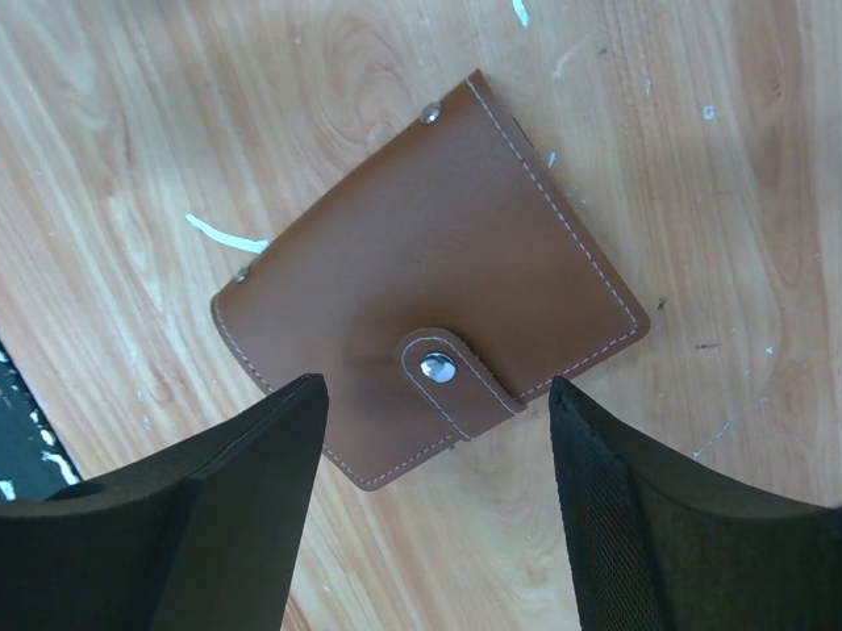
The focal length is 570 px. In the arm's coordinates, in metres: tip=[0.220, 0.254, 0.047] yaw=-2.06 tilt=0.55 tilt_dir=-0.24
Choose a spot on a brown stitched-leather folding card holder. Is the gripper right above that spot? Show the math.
Brown stitched-leather folding card holder: pixel (437, 292)
Going straight down, the gripper lands at: (436, 375)
Error right in the picture ~ -0.001 m
Error up in the picture ~ 0.022 m
Picture right, in the arm's axes = (cos(yaw), sin(yaw)) = (cos(-2.06), sin(-2.06)) = (-0.470, -0.883)
Picture up, in the arm's axes = (-sin(yaw), cos(yaw)) = (0.883, -0.470)
Move = error right * picture right + error up * picture up = -0.001 * (-0.470, -0.883) + 0.022 * (0.883, -0.470) = (0.020, -0.009) m
Target = tip + move = (0.220, 0.254) + (0.020, -0.009) = (0.240, 0.245) m
Length of the move = sqrt(0.020**2 + (-0.009)**2) = 0.022 m
Lined up (within 0.02 m)? 0.022 >= 0.02, so no
